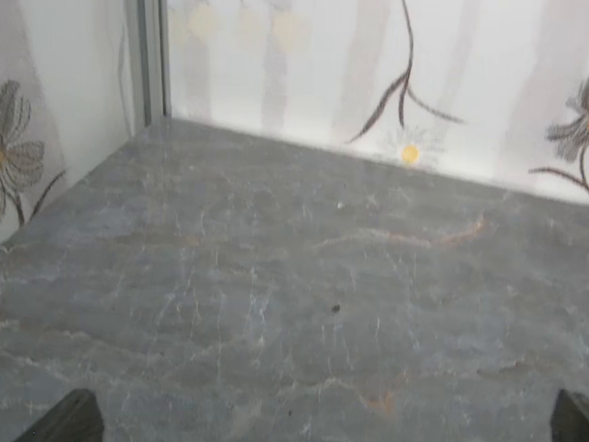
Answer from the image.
Order the spot at (132, 83) and the spot at (453, 407) by distance to the camera: which is closest?
the spot at (453, 407)

Order the spot at (88, 78) and the spot at (396, 309) by distance to the camera: which is closest?
the spot at (396, 309)

Order the spot at (36, 318) and the spot at (538, 283) by distance to the camera: which is closest?
the spot at (36, 318)

Estimate the camera's range to the spot at (480, 308). Round it.
13 inches

What's the distance between the spot at (88, 78) and the spot at (396, 309)? Round it.
14 inches

